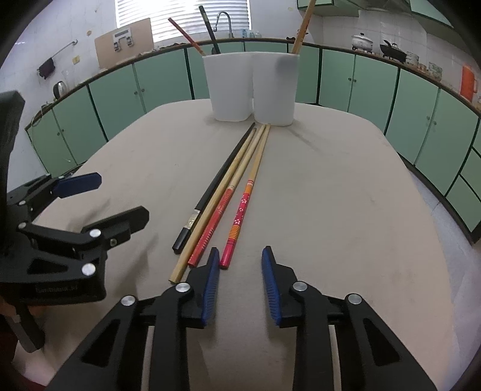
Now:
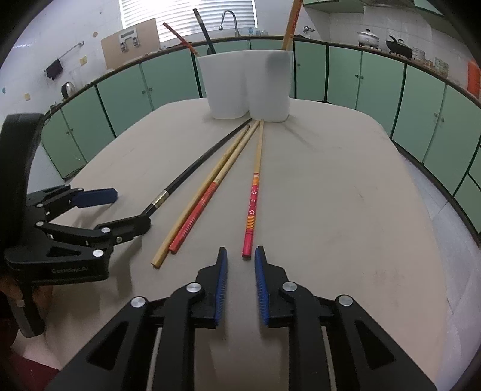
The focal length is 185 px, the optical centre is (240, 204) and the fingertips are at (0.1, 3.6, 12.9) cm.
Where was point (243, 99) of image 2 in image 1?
[248, 102]
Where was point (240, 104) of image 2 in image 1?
[246, 106]
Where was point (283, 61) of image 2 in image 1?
[292, 65]
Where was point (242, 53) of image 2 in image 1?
[249, 54]
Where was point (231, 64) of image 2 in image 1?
[237, 65]
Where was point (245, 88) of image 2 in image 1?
[251, 91]
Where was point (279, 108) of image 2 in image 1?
[286, 112]
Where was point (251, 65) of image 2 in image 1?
[259, 67]
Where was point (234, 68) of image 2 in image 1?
[241, 69]
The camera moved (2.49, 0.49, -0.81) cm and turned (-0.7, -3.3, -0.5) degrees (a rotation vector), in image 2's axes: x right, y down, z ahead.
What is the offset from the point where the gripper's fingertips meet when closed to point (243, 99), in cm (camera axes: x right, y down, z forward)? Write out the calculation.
In image 1: (248, 102)
Lens distortion: large, but it mostly cancels out here
Corrected for the turn = (248, 102) rotated by (0.7, 3.3, 0.5) degrees = (260, 99)
Disparity in x = 260 - 243 = 17 px
Pixels from centre = 260 - 240 = 20 px
Depth = (focal length * move right - pixels from centre * move ahead) / disparity = (185 * 2.49 - 20 * (-0.81)) / 17 = (460.65 - (-16.2)) / 17 = 476.85 / 17 = 28.1 cm
Right of the camera: about 0.5 cm
Down from the camera: about -18.0 cm
Offset = (right, down, depth) - fingertips = (0.5, -18.0, 28.1) - (0.1, 3.6, 12.9) = (0.4, -21.6, 15.2) cm
Is that point where the fingertips would close? no
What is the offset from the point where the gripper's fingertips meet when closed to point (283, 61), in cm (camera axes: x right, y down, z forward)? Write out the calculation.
In image 1: (292, 65)
Lens distortion: too large to triangulate
Depth by eye: about 19.7 cm
Right of the camera: about 6.1 cm
Down from the camera: about -20.0 cm
Offset = (right, down, depth) - fingertips = (6.1, -20.0, 19.7) - (0.1, 3.6, 12.9) = (6.0, -23.6, 6.8) cm
Is that point where the fingertips would close? no
